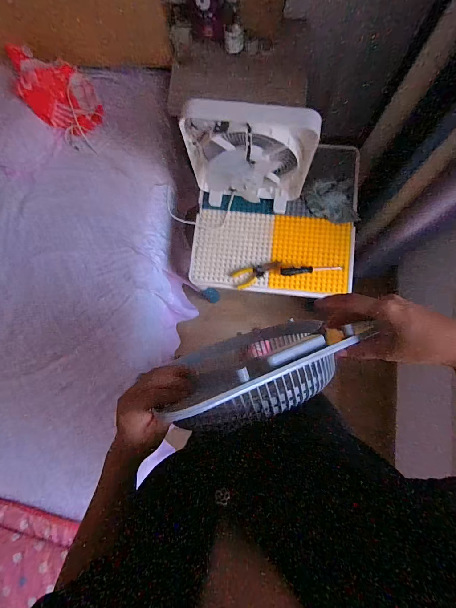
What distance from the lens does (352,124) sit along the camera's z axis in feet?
3.09

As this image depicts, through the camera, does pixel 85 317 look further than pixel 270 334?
Yes

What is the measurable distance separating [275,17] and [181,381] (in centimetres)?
111.7

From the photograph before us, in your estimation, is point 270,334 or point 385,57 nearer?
point 270,334

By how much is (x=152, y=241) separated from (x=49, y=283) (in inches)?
15.34

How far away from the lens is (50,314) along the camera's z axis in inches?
41.64

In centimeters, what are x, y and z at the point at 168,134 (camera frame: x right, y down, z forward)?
(-21.4, -61.0, 109.2)

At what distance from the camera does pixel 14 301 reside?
1.07 m

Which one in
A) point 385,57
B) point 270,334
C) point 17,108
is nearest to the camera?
point 270,334

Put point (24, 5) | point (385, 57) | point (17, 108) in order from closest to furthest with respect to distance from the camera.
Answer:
1. point (385, 57)
2. point (24, 5)
3. point (17, 108)

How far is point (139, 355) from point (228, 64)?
3.356 feet

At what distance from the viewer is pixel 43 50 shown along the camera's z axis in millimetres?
1010

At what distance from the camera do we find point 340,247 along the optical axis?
955 mm

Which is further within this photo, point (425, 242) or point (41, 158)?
point (41, 158)

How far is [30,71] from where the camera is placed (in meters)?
1.01

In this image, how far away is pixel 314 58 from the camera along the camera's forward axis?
91.8cm

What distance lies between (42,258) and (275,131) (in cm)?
88.5

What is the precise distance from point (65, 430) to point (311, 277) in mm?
942

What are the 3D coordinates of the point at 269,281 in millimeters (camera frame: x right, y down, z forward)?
(131, -71, 961)

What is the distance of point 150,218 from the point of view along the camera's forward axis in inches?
41.33

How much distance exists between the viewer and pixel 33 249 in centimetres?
108.3

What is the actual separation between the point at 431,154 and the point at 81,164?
112.0cm

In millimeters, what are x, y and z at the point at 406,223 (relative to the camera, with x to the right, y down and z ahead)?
(546, -246, 928)
